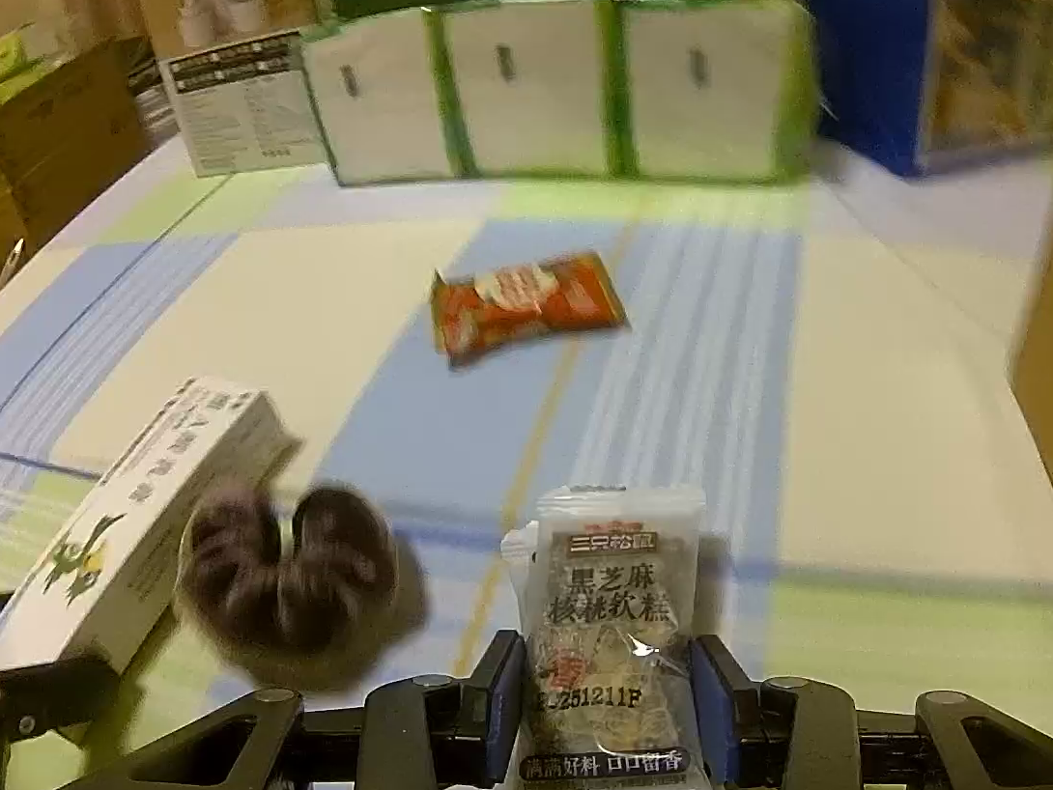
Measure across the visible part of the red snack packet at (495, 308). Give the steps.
Actual size ~ 6.7 cm
Edges: (433, 324), (610, 280)
Apparent size = sqrt((610 - 433)**2 + (324 - 280)**2) = 182 px
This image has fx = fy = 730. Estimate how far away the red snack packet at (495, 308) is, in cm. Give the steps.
Depth = focal length * actual size / apparent size = 730 * 6.7 / 182 = 26.9 cm
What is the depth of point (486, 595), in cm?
18.9
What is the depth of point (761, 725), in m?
0.10
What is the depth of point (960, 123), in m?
0.31
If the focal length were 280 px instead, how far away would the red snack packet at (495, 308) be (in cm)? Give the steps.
Depth = focal length * actual size / apparent size = 280 * 6.7 / 182 = 10.3 cm
